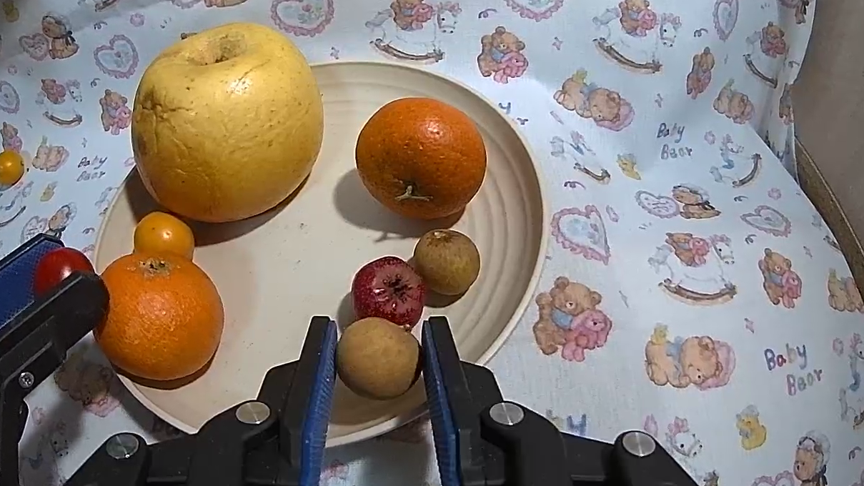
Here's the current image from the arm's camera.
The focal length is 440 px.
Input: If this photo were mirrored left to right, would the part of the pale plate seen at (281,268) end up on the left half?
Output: no
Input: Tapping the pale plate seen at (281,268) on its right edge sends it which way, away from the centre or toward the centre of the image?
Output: away from the centre
